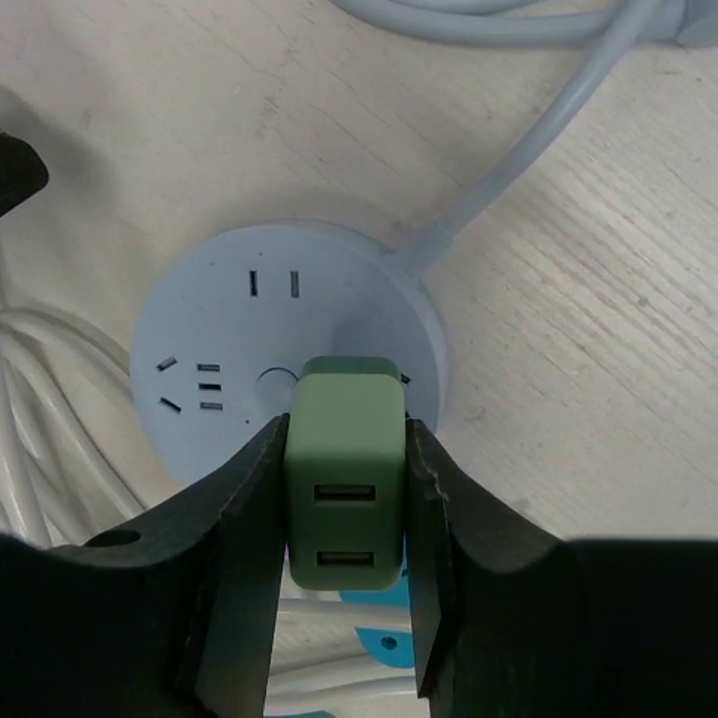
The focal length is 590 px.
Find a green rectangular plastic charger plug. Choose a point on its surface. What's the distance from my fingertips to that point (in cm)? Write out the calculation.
Where the fingertips would meet: at (349, 433), depth: about 14.9 cm
Green rectangular plastic charger plug: at (346, 459), depth: about 12.1 cm
Ahead = object depth - fingertip depth = 12.1 - 14.9 = -2.8 cm
Right of the fingertips: about 0.0 cm
Down from the fingertips: about 0.2 cm
Distance = sqrt(ahead^2 + right^2 + down^2) = sqrt((-2.8)^2 + 0.0^2 + 0.2^2) = 2.8 cm
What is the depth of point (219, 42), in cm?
18.3
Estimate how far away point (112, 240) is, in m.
0.21
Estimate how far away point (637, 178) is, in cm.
17.3
